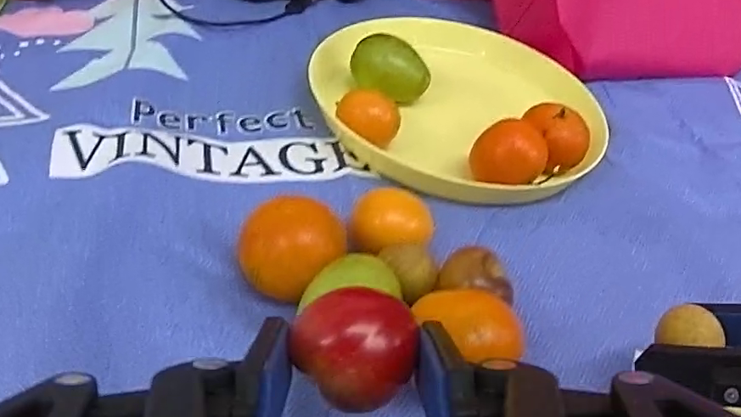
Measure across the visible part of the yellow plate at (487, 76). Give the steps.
Actual size ≈ 17.8 cm
Edge pixels: (308, 75), (606, 149)
Size in the image = √((606 − 308)² + (149 − 75)²) = 307 px
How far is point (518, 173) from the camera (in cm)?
30.8
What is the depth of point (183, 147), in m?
0.318
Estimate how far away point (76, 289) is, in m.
0.233
